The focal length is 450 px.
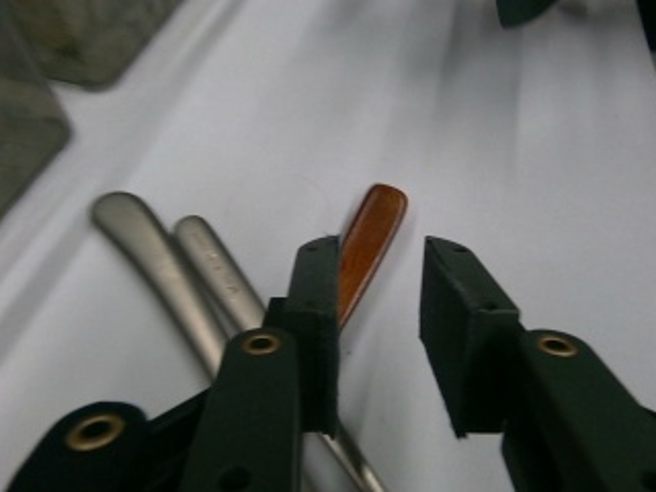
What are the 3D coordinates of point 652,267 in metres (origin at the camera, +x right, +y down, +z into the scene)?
(0.123, 0.008, 0.163)

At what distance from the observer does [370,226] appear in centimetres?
16.2

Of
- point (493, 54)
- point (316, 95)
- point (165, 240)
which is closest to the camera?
point (165, 240)

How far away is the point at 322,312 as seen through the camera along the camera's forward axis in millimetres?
74

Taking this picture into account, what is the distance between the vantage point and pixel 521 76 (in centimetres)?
22.3

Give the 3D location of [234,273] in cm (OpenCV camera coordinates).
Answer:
(-3.1, 0.9, 15.0)

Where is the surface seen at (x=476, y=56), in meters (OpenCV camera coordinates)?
(0.078, -0.100, 0.231)

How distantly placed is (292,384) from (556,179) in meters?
0.167

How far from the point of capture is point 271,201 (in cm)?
17.2

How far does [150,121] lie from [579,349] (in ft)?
0.600

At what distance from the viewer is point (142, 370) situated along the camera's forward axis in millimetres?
135

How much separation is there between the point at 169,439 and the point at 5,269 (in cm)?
12.3

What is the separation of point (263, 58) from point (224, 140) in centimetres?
5.9

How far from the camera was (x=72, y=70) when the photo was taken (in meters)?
0.193

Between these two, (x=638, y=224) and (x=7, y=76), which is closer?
(x=7, y=76)

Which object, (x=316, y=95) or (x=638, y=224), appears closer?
(x=638, y=224)

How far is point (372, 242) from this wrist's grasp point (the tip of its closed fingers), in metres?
0.046

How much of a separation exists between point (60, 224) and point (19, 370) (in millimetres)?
53

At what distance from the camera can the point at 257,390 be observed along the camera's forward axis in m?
0.061

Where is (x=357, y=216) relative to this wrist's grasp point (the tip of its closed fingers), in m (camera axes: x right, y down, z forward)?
(-0.002, -0.019, 0.053)

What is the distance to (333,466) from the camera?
0.120 metres

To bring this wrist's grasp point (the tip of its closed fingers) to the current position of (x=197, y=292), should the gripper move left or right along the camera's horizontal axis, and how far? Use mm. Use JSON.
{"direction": "left", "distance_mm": 55}

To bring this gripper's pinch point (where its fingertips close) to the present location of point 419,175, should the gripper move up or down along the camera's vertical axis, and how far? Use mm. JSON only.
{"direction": "up", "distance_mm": 37}

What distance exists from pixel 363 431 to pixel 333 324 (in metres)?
0.067

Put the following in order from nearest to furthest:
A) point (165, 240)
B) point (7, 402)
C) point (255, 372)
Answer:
point (255, 372)
point (7, 402)
point (165, 240)

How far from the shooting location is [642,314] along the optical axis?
0.152 meters

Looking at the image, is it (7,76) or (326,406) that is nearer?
(326,406)
